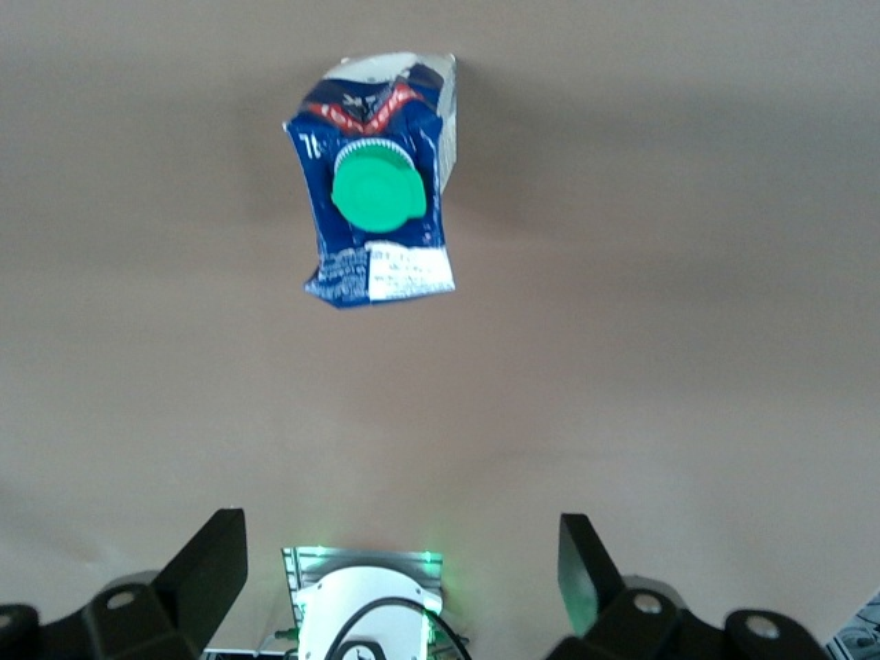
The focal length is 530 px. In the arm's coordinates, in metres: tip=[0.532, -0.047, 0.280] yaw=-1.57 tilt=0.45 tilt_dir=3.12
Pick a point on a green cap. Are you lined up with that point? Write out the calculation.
Green cap: pixel (377, 195)
Where the gripper would land: (427, 212)
Error right in the picture ≈ -0.012 m
Error up in the picture ≈ 0.076 m
Picture right, in the arm's axes = (cos(yaw), sin(yaw)) = (cos(-1.57), sin(-1.57)) = (0.001, -1.000)
Picture up, in the arm's axes = (-sin(yaw), cos(yaw)) = (1.000, 0.001)
Move = error right · picture right + error up · picture up = -0.012 · (0.001, -1.000) + 0.076 · (1.000, 0.001) = (0.076, 0.012) m
Goal = tip + move = (0.532, -0.047) + (0.076, 0.012) = (0.608, -0.035) m
Distance to move = √(0.076² + 0.012²) = 0.077 m
Lined up (within 0.02 m)? 0.077 ≥ 0.02, so no
